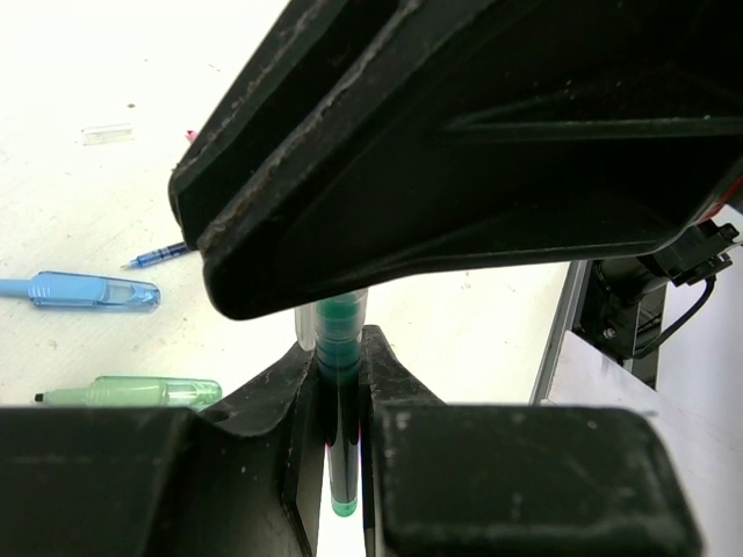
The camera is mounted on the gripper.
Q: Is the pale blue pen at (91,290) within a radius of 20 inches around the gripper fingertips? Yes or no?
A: yes
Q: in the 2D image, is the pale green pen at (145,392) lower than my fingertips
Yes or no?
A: Yes.
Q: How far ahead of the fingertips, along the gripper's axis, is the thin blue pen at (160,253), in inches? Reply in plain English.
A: The approach depth from the fingertips to the thin blue pen at (160,253) is about 7 inches.
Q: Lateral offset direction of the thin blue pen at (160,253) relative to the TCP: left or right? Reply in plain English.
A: The lateral correction needed for the thin blue pen at (160,253) is to the left.
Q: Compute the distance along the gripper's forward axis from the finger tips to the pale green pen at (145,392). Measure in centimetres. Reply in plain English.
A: The along-axis distance from the fingertips to the pale green pen at (145,392) works out to 6 centimetres.
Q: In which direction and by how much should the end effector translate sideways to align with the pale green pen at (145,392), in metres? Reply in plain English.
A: With respect to the gripper tips, the lateral displacement of the pale green pen at (145,392) is 0.14 metres to the left.
